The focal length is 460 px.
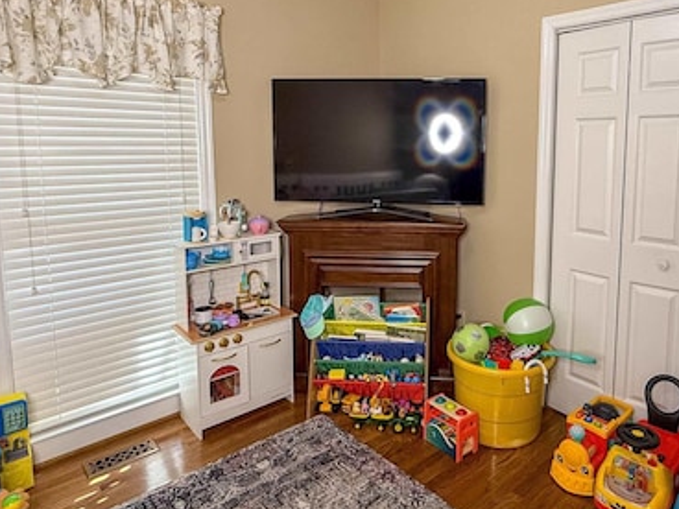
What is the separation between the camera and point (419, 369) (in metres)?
2.55

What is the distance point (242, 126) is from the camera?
8.67 ft

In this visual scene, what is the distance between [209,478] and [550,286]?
1834mm

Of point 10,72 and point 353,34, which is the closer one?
point 10,72

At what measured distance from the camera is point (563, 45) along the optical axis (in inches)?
80.4

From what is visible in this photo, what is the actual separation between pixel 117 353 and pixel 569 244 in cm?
234

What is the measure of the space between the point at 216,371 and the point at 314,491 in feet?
2.57

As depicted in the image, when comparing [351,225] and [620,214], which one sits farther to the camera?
[351,225]

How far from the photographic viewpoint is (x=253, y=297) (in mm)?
2824

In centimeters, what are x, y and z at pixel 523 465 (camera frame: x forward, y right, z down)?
(214, 87, 96)

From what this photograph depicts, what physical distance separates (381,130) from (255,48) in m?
0.83

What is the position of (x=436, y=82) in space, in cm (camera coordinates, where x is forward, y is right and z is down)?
(240, 55, -96)

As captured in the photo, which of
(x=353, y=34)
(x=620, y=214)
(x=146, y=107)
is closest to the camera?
(x=620, y=214)

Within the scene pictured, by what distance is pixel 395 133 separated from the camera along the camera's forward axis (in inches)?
101

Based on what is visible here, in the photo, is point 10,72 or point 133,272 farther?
point 133,272

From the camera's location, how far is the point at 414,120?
8.23ft

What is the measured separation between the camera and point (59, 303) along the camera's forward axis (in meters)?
2.41

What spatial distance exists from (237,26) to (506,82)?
1.50 metres

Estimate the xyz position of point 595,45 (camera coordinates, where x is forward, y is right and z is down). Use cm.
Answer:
(191, 123, -100)

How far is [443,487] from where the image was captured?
2069mm

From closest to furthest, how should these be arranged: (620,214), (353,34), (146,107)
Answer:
1. (620,214)
2. (146,107)
3. (353,34)

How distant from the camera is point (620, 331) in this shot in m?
2.09

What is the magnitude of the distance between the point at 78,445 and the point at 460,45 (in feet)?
9.25
